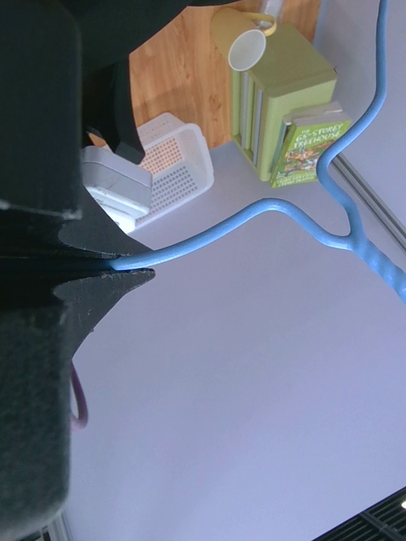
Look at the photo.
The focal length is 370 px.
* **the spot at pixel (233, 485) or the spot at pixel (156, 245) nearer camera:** spot at pixel (233, 485)
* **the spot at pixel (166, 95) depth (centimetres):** 82.9
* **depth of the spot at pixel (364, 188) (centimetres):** 99.9
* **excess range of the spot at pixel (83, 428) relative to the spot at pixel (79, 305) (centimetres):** 76.8
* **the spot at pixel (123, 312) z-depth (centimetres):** 93.8
